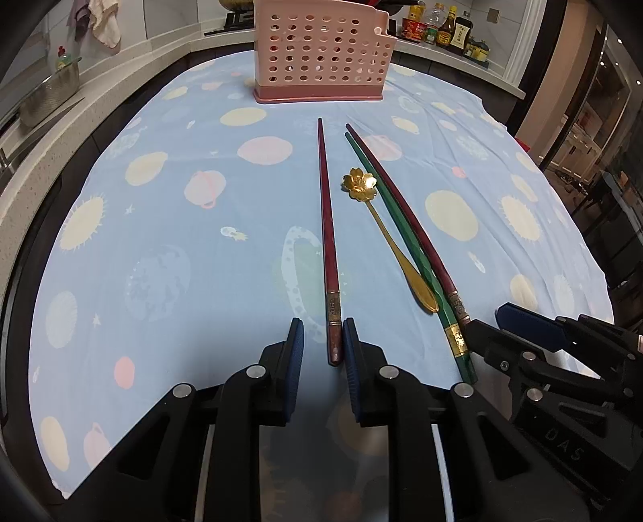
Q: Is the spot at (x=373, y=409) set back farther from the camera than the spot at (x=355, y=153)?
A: no
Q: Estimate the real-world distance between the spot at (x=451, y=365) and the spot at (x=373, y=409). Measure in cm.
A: 8.2 cm
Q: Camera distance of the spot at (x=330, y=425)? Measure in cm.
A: 10.1 cm
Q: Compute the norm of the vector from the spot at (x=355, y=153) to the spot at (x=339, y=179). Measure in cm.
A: 4.3 cm
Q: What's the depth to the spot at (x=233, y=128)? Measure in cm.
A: 22.2 cm
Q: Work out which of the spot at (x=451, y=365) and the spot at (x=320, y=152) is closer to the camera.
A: the spot at (x=451, y=365)
